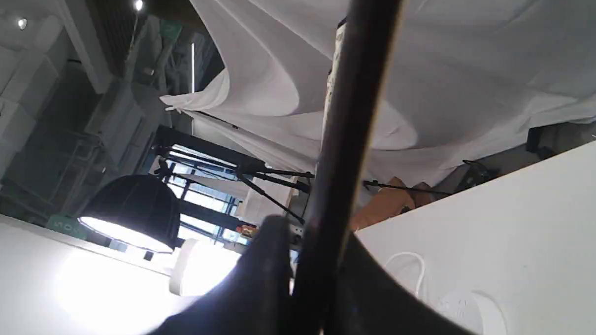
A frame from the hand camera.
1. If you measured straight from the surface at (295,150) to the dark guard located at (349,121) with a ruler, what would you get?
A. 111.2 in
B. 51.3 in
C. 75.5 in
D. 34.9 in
A.
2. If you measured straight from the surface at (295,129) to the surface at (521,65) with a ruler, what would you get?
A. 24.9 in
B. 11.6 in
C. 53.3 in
C.
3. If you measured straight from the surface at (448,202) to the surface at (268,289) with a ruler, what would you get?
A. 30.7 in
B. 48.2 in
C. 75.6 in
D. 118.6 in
A.
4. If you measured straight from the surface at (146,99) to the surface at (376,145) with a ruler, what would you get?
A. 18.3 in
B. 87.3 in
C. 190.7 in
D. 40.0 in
C.
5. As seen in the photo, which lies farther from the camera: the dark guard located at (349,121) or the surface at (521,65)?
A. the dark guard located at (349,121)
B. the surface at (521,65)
B.
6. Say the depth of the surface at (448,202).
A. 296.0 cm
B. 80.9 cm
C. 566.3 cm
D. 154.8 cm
B.
